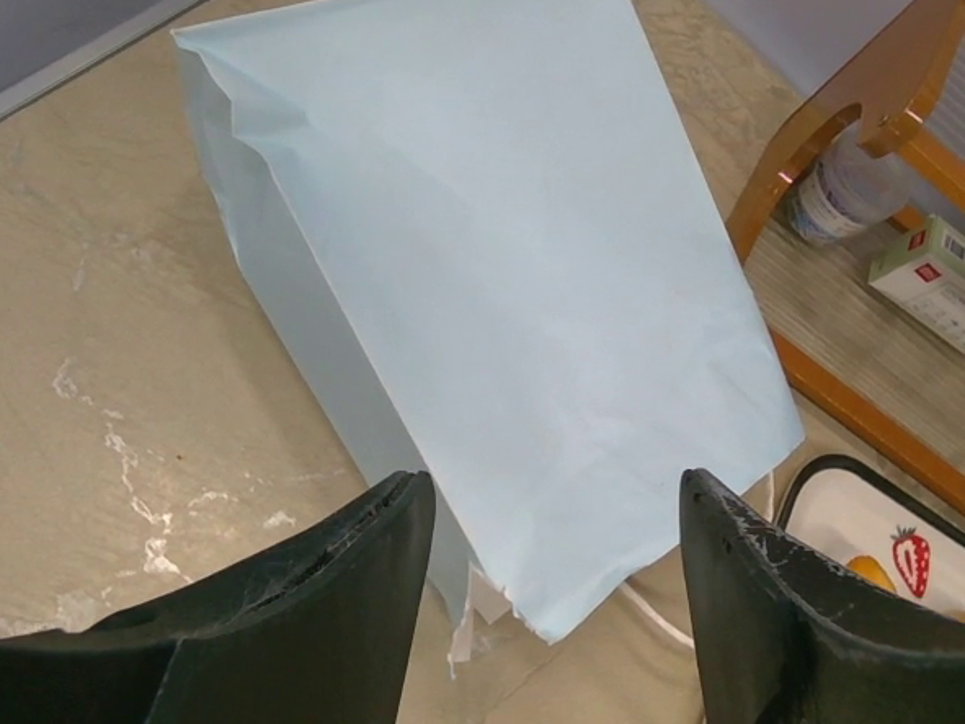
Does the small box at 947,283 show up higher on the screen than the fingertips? Yes.
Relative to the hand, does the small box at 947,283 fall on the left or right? Right.
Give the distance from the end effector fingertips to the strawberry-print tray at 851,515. 13.4 inches.
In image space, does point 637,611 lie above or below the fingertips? Below.
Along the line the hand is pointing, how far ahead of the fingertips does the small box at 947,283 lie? 10.2 inches.
